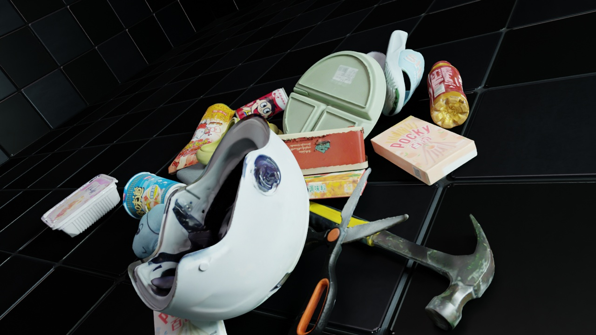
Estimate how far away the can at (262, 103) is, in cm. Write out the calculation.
Endpoints: (238, 119), (287, 95)
Real size: about 13.5 cm
Size in the image = sqrt((287 - 238)^2 + (119 - 95)^2) = 55 px
Focal length: about 430 px
Distance from the camera = focal length * real size / size in the image = 430 * 13.5 / 55 = 105.5 cm
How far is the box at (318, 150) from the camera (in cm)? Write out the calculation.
Endpoints: (281, 139), (363, 130)
Real size: about 13.3 cm
Size in the image = sqrt((363 - 281)^2 + (139 - 130)^2) = 82 px
Distance from the camera = focal length * real size / size in the image = 430 * 13.3 / 82 = 69.7 cm
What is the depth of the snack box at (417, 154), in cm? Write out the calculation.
Endpoints: (370, 140), (476, 154)
Real size: about 16.4 cm
Size in the image = sqrt((476 - 370)^2 + (154 - 140)^2) = 107 px
Distance from the camera = focal length * real size / size in the image = 430 * 16.4 / 107 = 65.9 cm
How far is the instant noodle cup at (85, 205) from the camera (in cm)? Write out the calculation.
Endpoints: (51, 229), (117, 180)
Real size: about 19.6 cm
Size in the image = sqrt((117 - 51)^2 + (229 - 180)^2) = 82 px
Distance from the camera = focal length * real size / size in the image = 430 * 19.6 / 82 = 102.8 cm
